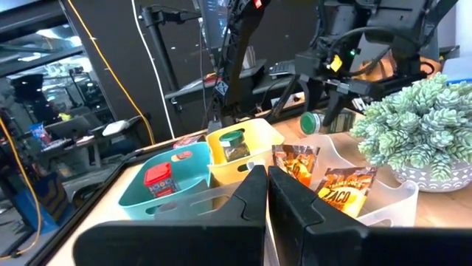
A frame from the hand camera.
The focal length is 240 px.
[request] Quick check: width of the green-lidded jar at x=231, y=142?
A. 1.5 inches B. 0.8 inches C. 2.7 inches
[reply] A
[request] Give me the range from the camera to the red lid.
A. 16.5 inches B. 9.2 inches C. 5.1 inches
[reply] A
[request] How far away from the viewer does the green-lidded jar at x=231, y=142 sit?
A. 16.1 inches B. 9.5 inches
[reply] A
